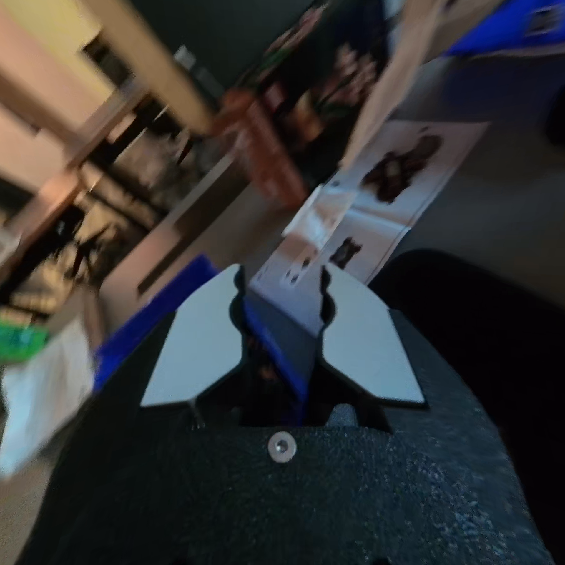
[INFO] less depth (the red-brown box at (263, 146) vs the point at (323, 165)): The red-brown box at (263, 146).
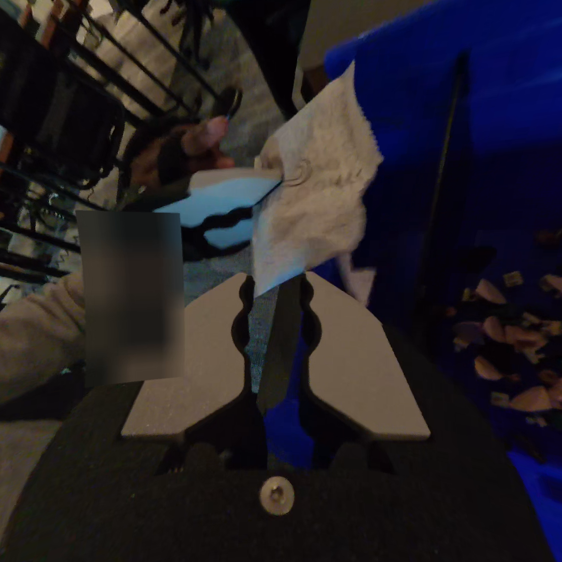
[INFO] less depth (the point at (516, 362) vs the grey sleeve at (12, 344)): The point at (516, 362).
